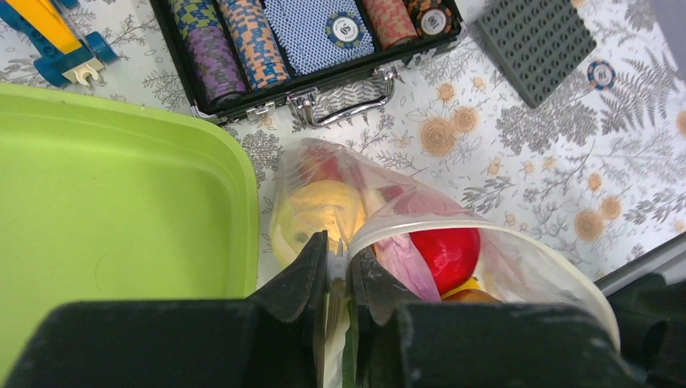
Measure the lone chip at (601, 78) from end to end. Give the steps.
Physical size ~ 4.0 cm
Opposite edges: (601, 60), (601, 90)
Apparent size = 90 - 60 = 30 px
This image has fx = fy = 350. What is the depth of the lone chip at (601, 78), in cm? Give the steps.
Distance = focal length * physical size / apparent size = 350 * 4.0 / 30 = 46.7 cm
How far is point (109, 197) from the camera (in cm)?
33.1
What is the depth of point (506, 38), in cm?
40.1
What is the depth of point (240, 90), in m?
0.322
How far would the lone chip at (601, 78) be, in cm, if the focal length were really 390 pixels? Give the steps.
Distance = focal length * physical size / apparent size = 390 * 4.0 / 30 = 52.0 cm
